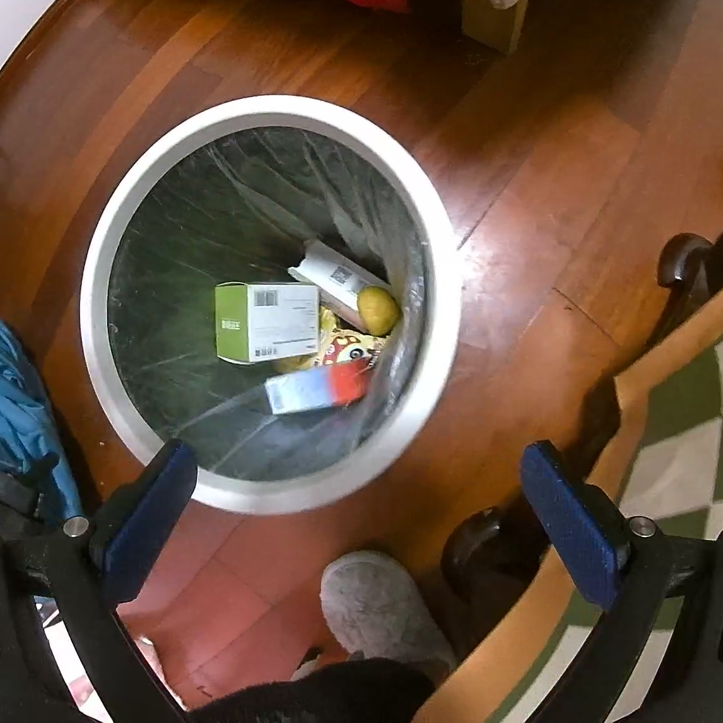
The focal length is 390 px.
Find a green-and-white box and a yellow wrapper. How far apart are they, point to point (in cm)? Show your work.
Green-and-white box: at (267, 323), depth ≈ 33.3 cm
Yellow wrapper: at (352, 345), depth ≈ 37.7 cm
Gap across the image ≈ 7.6 cm
Depth gap = 37.7 − 33.3 = 4.4 cm
Straight-line distance = √(gap across the image² + depth gap²) = √(7.6² + 4.4²) = 8.8 cm
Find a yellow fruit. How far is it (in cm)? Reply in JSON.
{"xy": [378, 310], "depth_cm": 37.2}
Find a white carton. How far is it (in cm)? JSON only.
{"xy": [333, 276], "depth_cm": 38.7}
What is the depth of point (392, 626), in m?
0.354
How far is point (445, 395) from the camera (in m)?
0.441
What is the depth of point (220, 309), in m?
0.347
